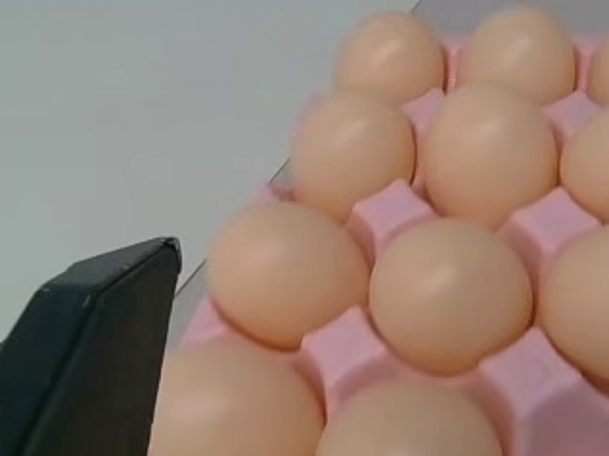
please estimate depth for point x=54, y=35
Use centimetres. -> Roughly 41.1 cm
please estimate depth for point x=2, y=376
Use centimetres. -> Roughly 6.8 cm
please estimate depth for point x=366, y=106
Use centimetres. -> Roughly 22.8 cm
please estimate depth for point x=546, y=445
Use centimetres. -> Roughly 16.2 cm
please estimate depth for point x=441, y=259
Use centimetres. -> Roughly 17.8 cm
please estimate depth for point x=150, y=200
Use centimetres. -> Roughly 29.6 cm
